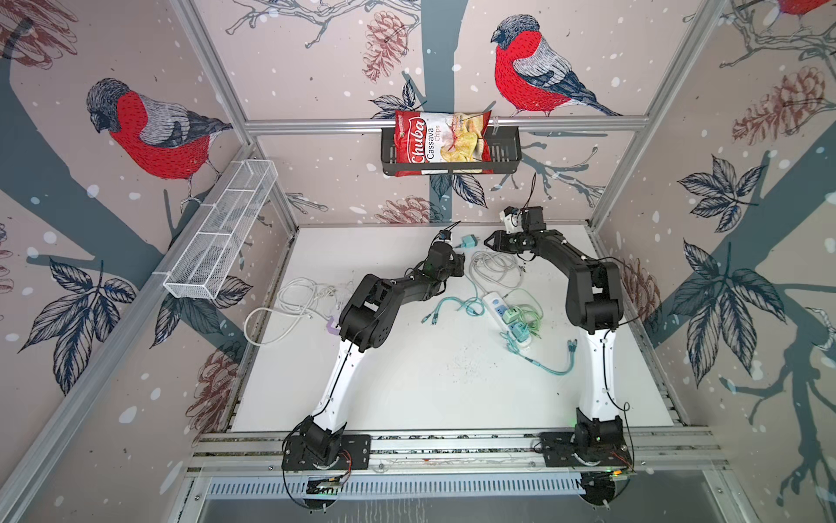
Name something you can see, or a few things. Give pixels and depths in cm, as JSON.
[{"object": "red cassava chips bag", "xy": [420, 137], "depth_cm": 90.8}, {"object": "white wire mesh shelf", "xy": [223, 225], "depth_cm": 81.1}]
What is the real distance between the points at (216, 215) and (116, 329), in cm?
32.5
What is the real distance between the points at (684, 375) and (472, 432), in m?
0.582
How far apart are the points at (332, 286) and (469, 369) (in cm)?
50.8
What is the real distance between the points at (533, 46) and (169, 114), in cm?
90.4
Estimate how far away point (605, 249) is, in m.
1.218
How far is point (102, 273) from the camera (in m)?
0.560
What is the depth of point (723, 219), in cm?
72.1
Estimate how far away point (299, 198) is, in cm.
119.7
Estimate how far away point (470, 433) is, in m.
0.776
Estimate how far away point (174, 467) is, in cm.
69.2
